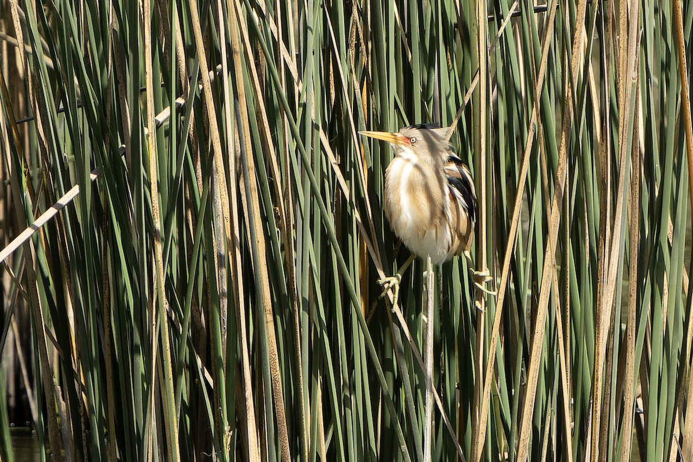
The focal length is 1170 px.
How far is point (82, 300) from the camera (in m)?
1.161
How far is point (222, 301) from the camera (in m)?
1.121
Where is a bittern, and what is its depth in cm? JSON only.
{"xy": [429, 197], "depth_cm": 125.8}
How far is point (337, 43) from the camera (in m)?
1.086
